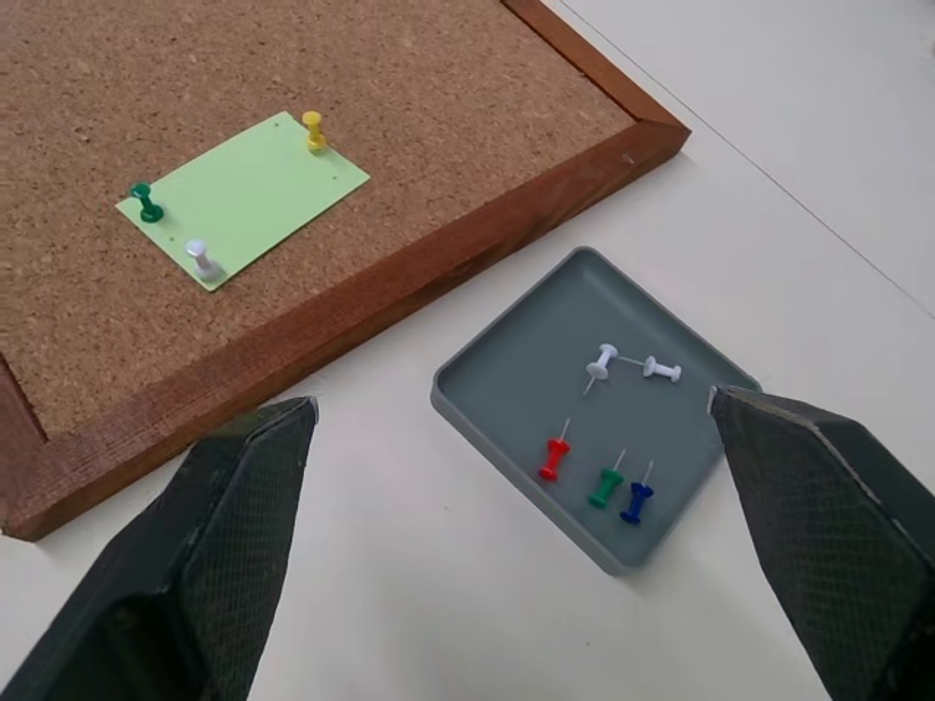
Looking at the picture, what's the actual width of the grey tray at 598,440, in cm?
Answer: roughly 9.1 cm
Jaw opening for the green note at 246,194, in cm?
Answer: roughly 7.0 cm
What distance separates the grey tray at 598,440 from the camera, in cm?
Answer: roughly 20.0 cm
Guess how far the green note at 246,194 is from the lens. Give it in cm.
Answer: roughly 21.3 cm
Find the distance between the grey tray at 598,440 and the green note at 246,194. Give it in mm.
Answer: roughly 157 mm
